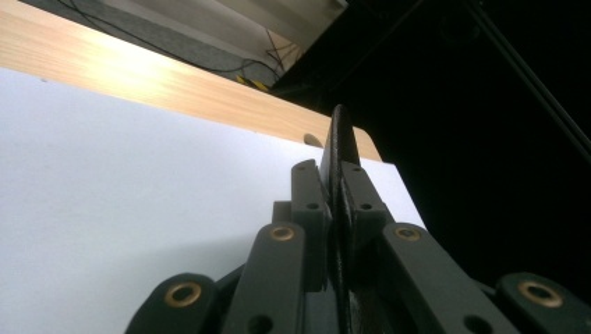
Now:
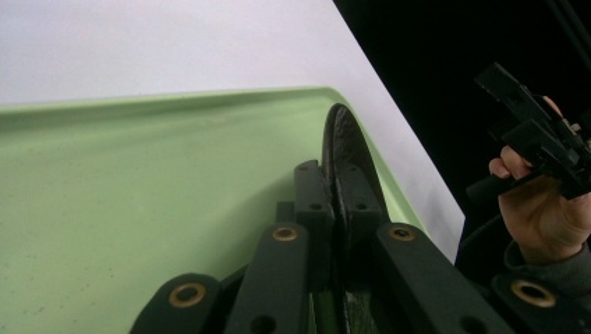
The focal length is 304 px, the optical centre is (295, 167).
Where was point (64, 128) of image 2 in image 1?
out of view
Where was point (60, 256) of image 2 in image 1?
out of view
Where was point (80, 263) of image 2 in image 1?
out of view
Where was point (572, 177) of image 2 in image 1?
out of view
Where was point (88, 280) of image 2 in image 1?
out of view
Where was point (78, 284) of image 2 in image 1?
out of view
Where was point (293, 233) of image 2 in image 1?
on the gripper
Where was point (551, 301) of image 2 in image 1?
on the gripper
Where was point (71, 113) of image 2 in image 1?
out of view
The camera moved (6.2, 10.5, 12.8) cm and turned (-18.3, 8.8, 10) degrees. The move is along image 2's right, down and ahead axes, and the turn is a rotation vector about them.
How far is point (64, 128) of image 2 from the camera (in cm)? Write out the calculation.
Match in image 1: out of view, so can't triangulate
Estimated depth ≈ 12.3 cm
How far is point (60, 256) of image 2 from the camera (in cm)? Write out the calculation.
Match in image 1: out of view, so can't triangulate
Estimated depth ≈ 10.7 cm
